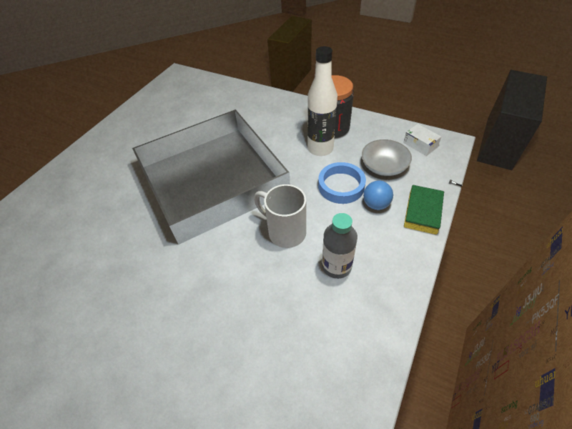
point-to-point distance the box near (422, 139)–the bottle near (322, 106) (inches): 10
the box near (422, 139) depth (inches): 31
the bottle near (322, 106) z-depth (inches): 29
